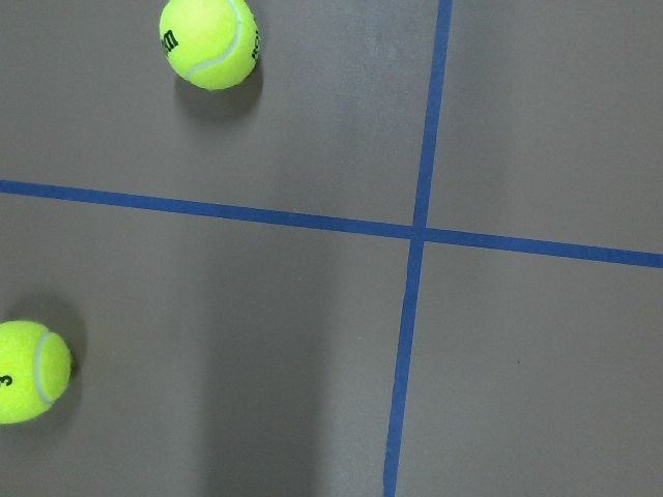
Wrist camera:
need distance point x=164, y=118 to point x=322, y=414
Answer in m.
Roughly 0.255 m.
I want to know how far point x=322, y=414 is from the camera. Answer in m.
Depth: 0.351 m.
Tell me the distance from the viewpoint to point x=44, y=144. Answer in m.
Somewhere near 0.373 m.
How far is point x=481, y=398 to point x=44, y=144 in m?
Straight line: 0.384 m.
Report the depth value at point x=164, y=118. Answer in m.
It's roughly 0.369 m from the lens.
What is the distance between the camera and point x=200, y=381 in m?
The camera is 0.357 m from point x=200, y=381.
